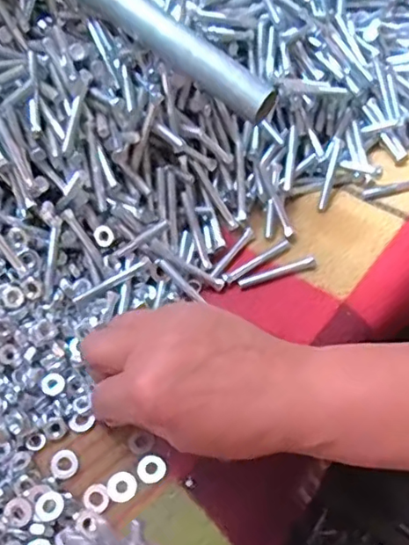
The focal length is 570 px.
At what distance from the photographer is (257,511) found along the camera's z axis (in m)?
0.356

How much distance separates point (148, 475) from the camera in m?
0.336

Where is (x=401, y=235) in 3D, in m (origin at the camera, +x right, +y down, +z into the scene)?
(0.147, -0.027, 0.426)

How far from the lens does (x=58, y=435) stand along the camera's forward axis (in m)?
0.349

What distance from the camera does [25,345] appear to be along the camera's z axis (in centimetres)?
36.1

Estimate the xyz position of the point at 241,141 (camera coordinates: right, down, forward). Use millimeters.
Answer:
(28, -98, 443)

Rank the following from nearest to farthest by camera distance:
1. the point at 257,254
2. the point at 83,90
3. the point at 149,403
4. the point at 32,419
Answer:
the point at 149,403 < the point at 32,419 < the point at 83,90 < the point at 257,254

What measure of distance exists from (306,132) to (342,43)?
0.309 feet

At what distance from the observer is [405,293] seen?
41.5cm

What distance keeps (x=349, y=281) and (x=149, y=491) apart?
198 mm

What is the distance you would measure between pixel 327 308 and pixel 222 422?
0.463 feet

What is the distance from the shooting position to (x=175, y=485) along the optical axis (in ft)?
1.083

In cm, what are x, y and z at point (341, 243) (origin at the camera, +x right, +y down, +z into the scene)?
(10.2, -2.1, 42.6)

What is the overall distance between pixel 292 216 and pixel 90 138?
0.519 ft

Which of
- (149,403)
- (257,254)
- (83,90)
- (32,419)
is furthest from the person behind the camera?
(257,254)

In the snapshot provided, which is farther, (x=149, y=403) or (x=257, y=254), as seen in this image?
(x=257, y=254)

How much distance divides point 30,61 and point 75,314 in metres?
0.168

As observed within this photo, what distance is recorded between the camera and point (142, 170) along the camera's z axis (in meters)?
0.414

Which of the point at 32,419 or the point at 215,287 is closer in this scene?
the point at 32,419

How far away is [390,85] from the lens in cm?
49.2

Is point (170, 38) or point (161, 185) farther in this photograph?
point (161, 185)

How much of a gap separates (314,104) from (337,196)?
7.6cm

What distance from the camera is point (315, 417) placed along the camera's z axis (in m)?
0.290
